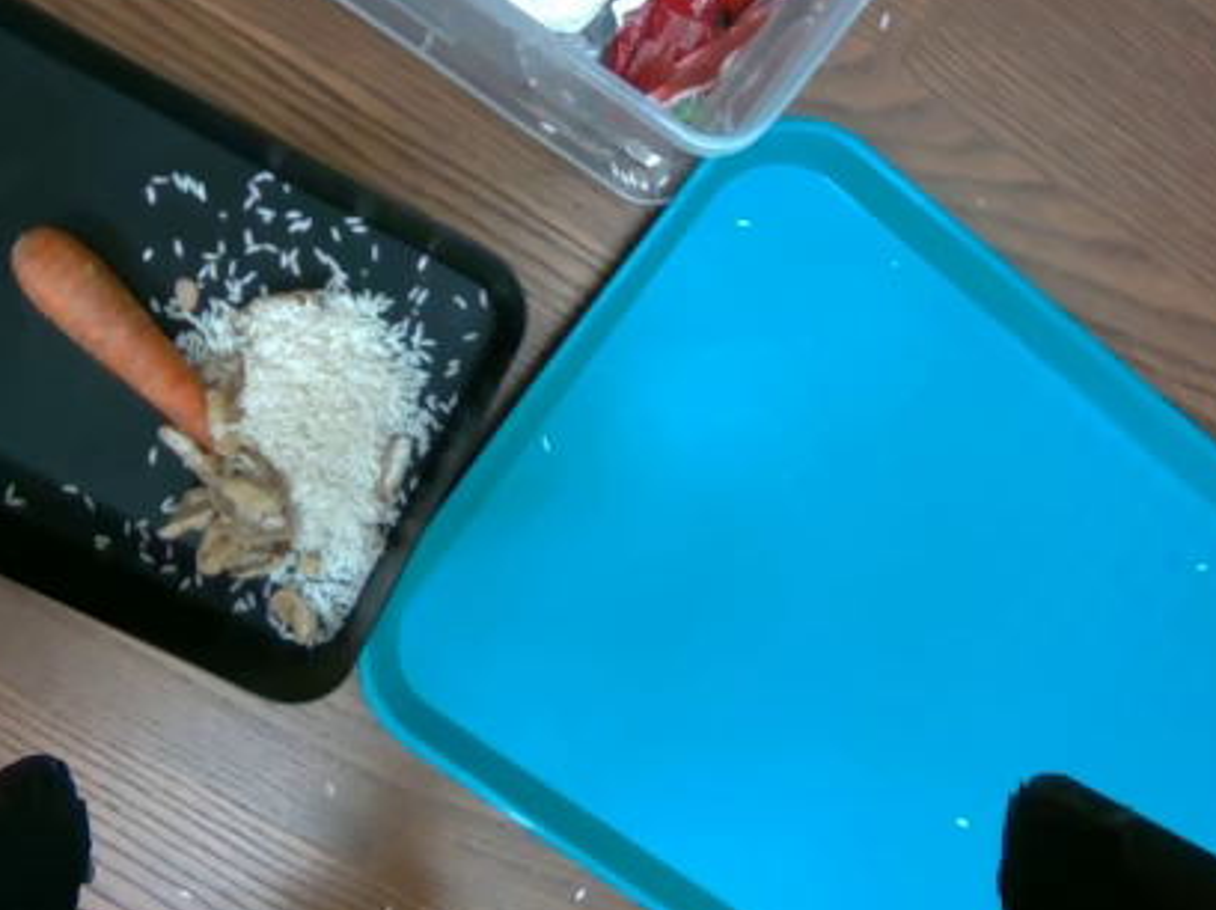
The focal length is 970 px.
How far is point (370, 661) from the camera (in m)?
0.387
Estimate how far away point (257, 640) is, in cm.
39.4
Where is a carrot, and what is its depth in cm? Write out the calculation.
Location: (72, 286)
Edge pixels: (21, 237), (206, 422)
Size in pixels = √((206 − 21)² + (422 − 237)²) = 262 px
Physical size ≈ 9.1 cm
Distance from the camera = focal length × physical size ÷ size in pixels = 970 × 9.1 ÷ 262 = 33.7 cm
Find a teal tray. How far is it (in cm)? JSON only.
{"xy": [851, 569], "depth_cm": 41.2}
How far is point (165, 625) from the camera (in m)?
0.389
